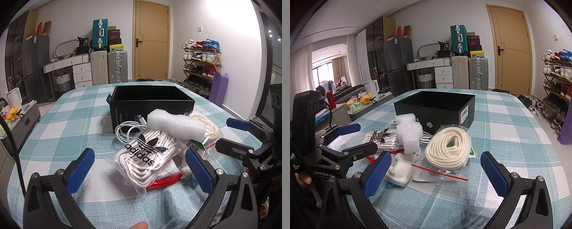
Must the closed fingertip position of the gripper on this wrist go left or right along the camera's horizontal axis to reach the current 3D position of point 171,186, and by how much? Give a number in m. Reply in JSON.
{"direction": "right", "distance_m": 0.044}

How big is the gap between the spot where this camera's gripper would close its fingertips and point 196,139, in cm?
8.1

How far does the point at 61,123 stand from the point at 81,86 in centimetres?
180.9

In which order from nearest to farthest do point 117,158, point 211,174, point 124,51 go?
point 211,174 < point 117,158 < point 124,51

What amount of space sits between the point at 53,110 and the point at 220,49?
6.292ft

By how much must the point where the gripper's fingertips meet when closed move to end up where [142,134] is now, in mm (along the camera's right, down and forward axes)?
(3, -9, 24)

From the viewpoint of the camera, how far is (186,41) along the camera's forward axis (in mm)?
1660

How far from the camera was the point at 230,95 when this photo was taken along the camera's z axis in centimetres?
110.3

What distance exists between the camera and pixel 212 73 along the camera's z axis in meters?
1.15

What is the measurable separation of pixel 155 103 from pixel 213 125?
128mm

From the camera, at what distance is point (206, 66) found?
1224 millimetres

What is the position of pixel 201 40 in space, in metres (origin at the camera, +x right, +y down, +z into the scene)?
(1.059, -1.342, 1.308)

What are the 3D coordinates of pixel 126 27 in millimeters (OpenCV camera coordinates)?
(-296, -1911, 1726)

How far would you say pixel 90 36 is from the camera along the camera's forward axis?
146.6cm

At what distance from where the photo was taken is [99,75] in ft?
5.69

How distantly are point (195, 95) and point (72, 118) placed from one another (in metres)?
0.53

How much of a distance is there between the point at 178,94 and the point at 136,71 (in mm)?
2307

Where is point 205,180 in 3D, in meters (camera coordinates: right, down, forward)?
(0.053, 0.051, 0.064)

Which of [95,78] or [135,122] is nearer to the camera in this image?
[135,122]

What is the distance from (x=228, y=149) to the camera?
0.09m

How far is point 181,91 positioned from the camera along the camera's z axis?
259 millimetres

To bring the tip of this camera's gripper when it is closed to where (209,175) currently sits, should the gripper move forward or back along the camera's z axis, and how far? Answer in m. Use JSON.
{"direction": "back", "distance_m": 0.068}

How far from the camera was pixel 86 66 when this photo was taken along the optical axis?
1.58 meters

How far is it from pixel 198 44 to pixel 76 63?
6.701 ft

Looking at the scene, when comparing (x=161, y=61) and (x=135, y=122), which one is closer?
(x=135, y=122)

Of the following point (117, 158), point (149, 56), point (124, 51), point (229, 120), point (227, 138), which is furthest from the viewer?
point (149, 56)

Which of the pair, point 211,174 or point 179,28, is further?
point 179,28
